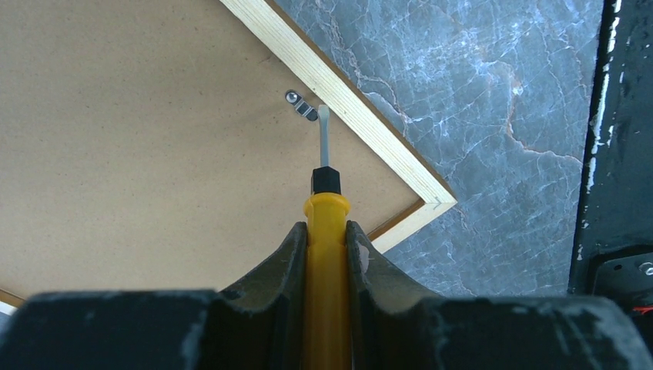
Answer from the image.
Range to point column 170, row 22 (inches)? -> 6.7
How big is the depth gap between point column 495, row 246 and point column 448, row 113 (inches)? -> 2.4
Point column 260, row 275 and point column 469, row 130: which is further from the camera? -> point column 469, row 130
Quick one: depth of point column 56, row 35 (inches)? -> 6.8
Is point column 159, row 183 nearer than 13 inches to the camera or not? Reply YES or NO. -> YES
